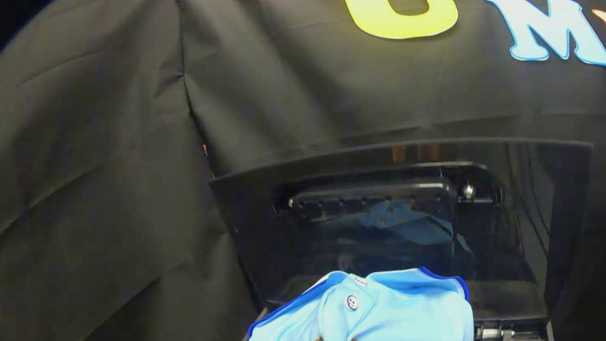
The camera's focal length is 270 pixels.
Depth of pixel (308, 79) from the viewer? Around 68.6 centimetres.
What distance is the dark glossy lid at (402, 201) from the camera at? Roughly 20.4 centimetres.
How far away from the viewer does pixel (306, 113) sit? I'd estimate 70.8 centimetres.
